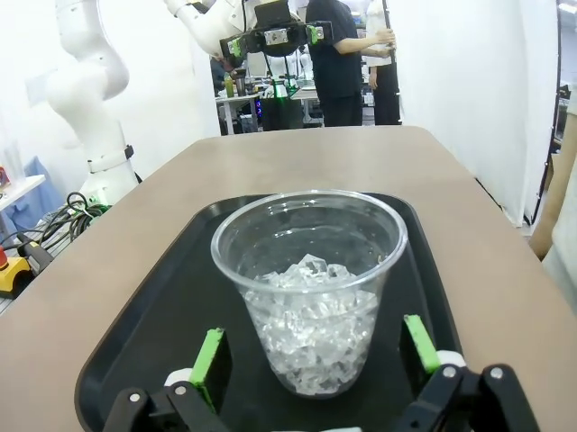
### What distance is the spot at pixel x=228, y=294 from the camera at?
0.282 meters

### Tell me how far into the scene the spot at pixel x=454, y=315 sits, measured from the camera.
0.228 meters

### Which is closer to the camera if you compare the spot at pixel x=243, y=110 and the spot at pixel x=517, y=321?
the spot at pixel x=517, y=321

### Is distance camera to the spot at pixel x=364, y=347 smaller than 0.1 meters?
nope

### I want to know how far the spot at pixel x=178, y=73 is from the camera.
1.473 meters

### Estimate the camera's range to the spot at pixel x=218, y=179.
0.529 meters

